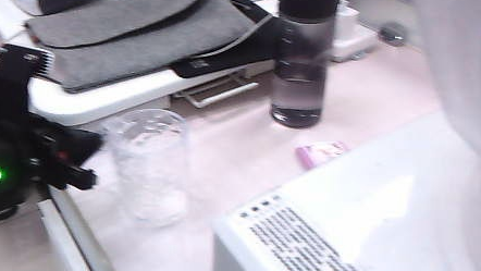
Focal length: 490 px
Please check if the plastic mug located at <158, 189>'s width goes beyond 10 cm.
no
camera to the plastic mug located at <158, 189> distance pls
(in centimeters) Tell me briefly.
The distance from the camera to the plastic mug located at <158, 189> is 48.6 cm.
